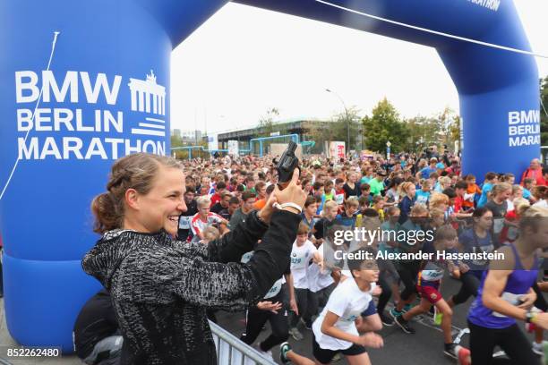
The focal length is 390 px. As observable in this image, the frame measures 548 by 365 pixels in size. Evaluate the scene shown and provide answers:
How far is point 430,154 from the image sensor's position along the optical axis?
20891mm

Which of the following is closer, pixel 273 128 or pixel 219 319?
pixel 219 319

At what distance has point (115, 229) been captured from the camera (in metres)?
1.26

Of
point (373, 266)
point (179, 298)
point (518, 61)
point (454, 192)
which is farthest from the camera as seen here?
point (518, 61)

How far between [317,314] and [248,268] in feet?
12.9

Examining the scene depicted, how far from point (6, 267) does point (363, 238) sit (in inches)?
144

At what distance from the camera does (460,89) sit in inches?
375

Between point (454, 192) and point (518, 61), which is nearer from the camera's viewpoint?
point (454, 192)

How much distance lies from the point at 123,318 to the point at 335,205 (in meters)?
4.59

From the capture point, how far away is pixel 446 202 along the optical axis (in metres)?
5.53

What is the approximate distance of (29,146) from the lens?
3.67 m

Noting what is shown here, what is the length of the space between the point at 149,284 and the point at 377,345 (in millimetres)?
2295

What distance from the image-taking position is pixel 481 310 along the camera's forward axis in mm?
2967

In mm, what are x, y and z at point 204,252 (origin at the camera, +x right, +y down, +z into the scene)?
(-276, 280, 1570)

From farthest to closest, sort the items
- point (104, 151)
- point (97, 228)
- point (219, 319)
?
point (219, 319) → point (104, 151) → point (97, 228)

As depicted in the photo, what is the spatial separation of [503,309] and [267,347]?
216 cm

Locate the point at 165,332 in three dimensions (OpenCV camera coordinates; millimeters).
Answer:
(-319, 439, 1156)

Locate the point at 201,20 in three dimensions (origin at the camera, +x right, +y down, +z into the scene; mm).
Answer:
(-854, -1926, 4676)

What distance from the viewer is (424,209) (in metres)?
4.95

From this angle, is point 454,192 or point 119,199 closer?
point 119,199

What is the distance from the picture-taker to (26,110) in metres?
3.64

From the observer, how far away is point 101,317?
2656 mm

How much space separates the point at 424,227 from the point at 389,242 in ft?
2.48
